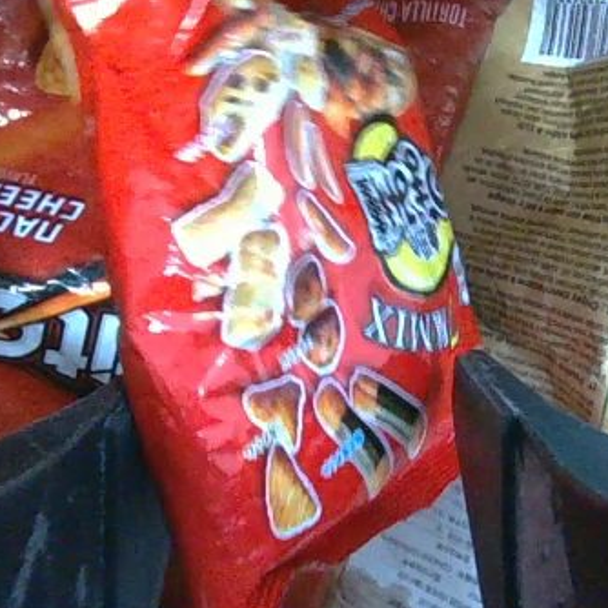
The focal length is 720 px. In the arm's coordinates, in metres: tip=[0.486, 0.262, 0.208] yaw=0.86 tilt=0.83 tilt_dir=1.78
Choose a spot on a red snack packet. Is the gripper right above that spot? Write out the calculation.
Red snack packet: pixel (288, 277)
Spot straight below the gripper: (337, 352)
Offset right in the picture: about -0.024 m
Offset up in the picture: about 0.024 m
Picture right, in the arm's axes = (cos(yaw), sin(yaw)) = (cos(0.86), sin(0.86)) = (0.652, 0.758)
Picture up, in the arm's axes = (-sin(yaw), cos(yaw)) = (-0.758, 0.652)
Move = offset right * picture right + offset up * picture up = -0.024 * (0.652, 0.758) + 0.024 * (-0.758, 0.652) = (-0.034, -0.003) m
Target = tip + move = (0.486, 0.262) + (-0.034, -0.003) = (0.452, 0.259) m
Distance to move = sqrt((-0.034)^2 + (-0.003)^2) = 0.034 m
Lined up (within 0.02 m)? 0.034 >= 0.02, so no
